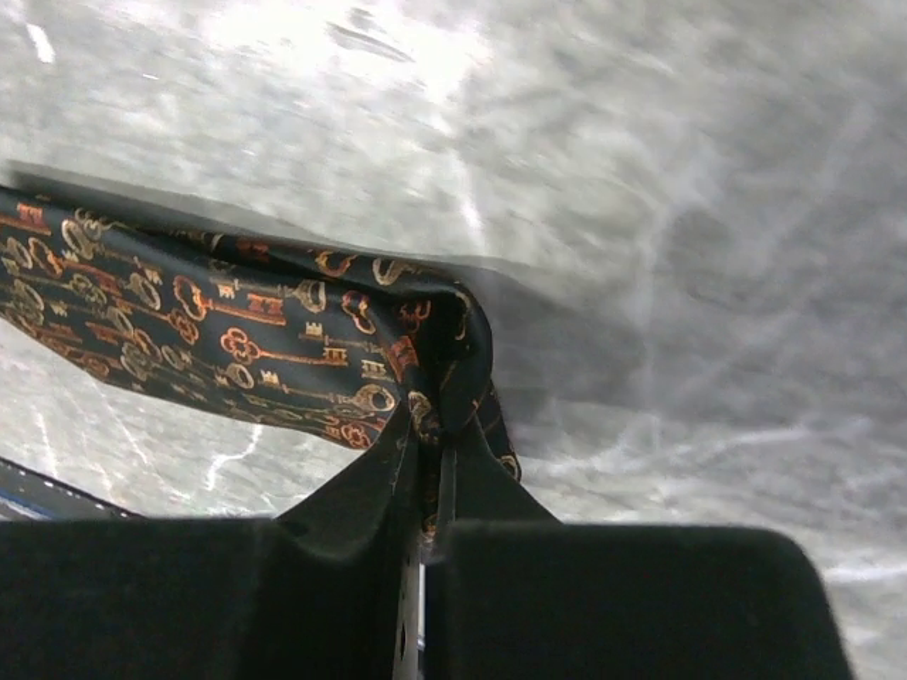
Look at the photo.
Input: The fabric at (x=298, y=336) sits on which side of the fingers, left or right?
A: right
B: left
Output: B
